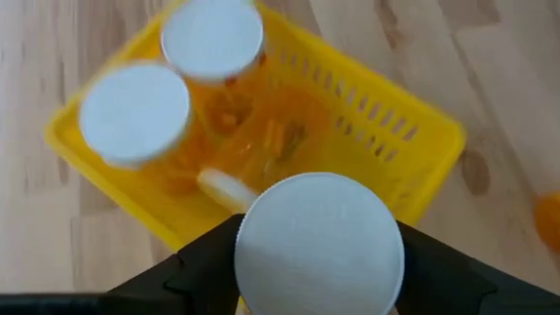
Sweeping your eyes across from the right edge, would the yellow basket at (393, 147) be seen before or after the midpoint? before
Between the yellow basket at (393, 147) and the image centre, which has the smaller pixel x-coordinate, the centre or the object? the centre
